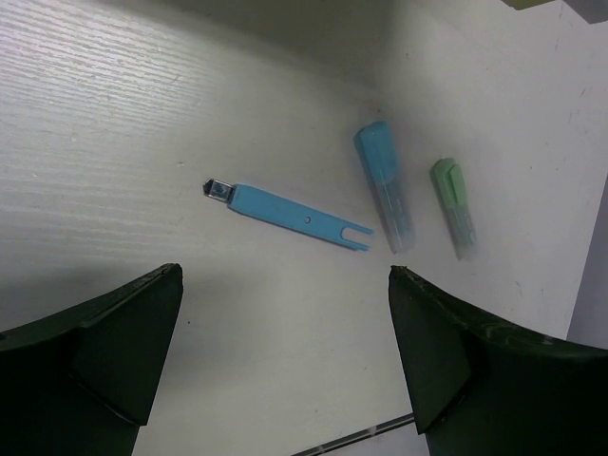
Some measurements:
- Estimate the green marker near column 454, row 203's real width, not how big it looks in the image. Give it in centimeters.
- 2.2 centimeters
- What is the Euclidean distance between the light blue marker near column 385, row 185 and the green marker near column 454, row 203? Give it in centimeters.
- 10.0 centimeters
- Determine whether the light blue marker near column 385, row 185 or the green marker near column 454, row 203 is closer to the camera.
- The light blue marker
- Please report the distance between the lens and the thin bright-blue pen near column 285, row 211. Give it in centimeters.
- 25.2 centimeters
